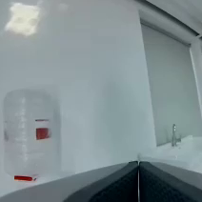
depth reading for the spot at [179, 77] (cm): 217.7
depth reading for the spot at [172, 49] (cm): 222.7
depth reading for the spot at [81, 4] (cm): 131.9
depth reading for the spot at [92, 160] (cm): 110.7
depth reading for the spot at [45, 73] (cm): 107.3
